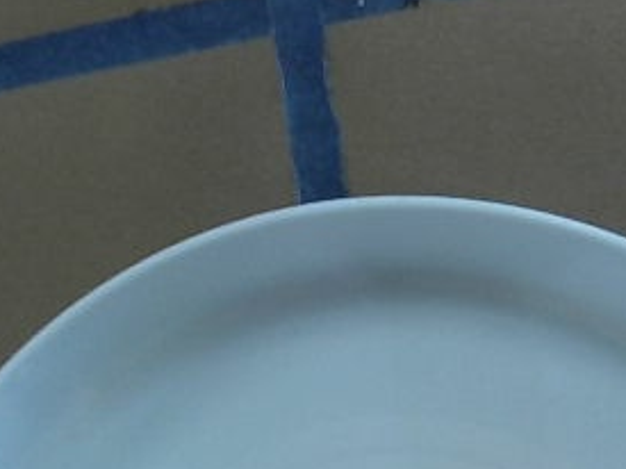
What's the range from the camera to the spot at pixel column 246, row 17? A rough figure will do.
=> 21 cm
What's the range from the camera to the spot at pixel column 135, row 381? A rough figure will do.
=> 19 cm
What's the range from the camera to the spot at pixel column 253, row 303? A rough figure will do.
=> 19 cm
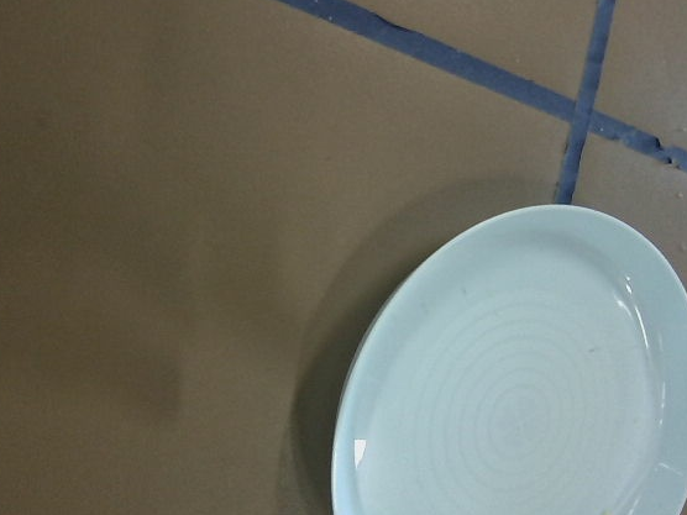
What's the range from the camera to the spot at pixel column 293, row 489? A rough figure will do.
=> 21 cm
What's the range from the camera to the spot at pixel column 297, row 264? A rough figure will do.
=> 21 cm
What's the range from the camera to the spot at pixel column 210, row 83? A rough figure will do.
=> 19 cm
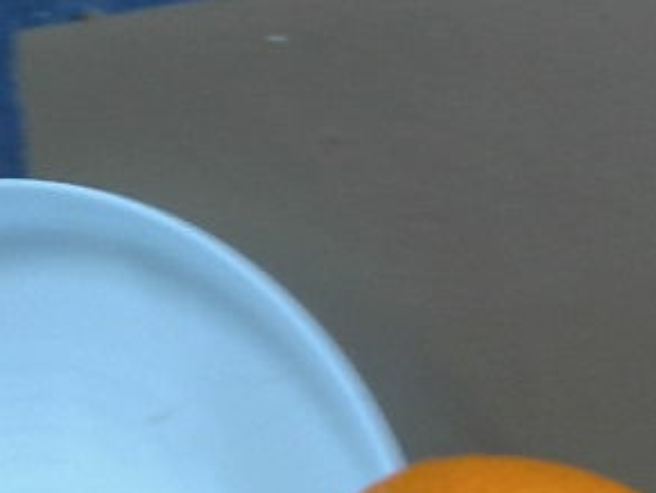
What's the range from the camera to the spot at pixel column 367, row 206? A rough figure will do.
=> 24 cm
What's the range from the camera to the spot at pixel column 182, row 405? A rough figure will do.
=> 25 cm
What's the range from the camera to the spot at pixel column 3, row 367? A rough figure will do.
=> 26 cm
